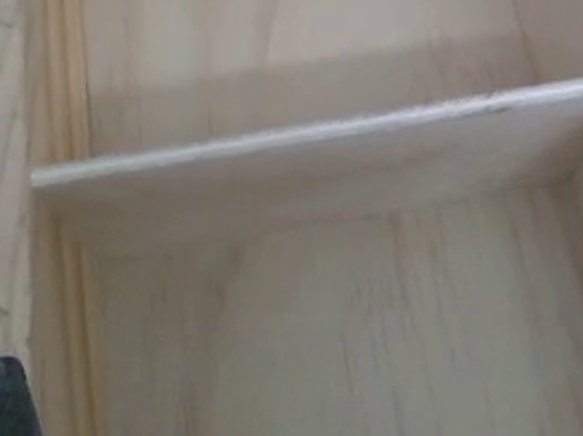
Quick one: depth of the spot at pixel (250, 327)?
18.3 centimeters
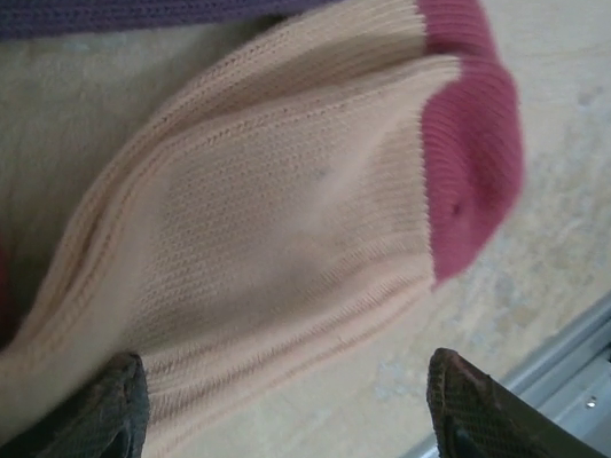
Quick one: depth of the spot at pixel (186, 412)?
10.5 centimeters
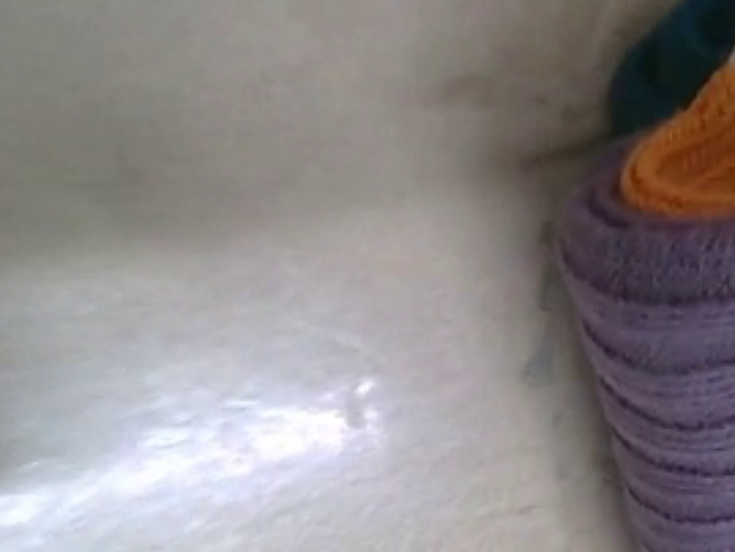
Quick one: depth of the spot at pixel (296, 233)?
13.0 centimeters
